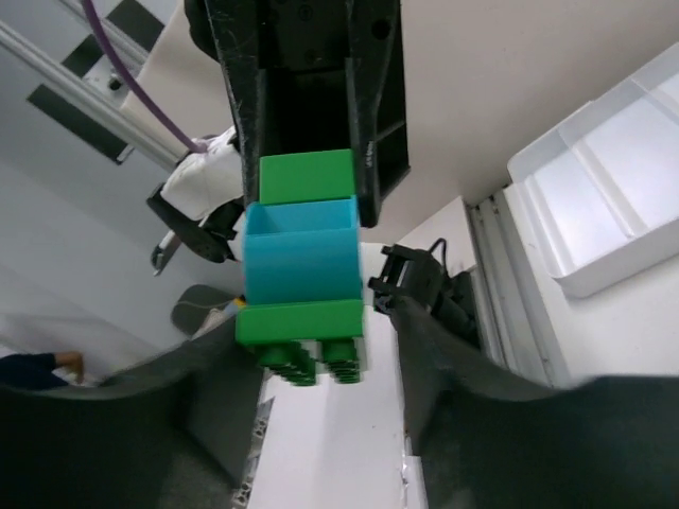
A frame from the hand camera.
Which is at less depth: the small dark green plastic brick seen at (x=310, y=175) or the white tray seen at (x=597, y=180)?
the small dark green plastic brick
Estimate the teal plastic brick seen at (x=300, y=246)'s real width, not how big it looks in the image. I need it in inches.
1.2 inches
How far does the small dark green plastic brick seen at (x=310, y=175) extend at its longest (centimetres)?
3.0 centimetres
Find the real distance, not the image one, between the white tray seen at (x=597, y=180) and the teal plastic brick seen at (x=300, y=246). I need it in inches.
20.8 inches
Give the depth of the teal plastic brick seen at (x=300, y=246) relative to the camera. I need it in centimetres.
10.9 centimetres
